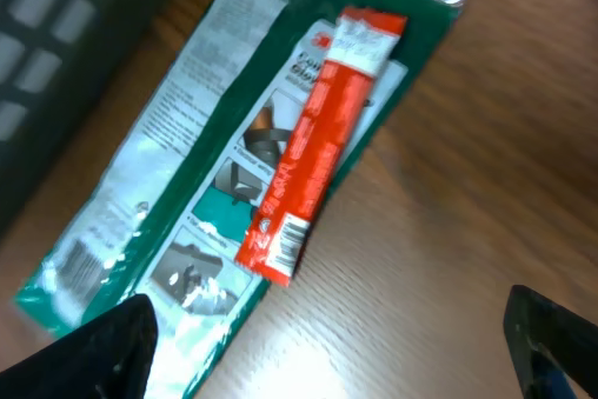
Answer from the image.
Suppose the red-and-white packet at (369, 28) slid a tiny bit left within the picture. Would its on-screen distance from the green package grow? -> no
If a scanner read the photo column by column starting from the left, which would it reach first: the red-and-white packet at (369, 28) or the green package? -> the green package
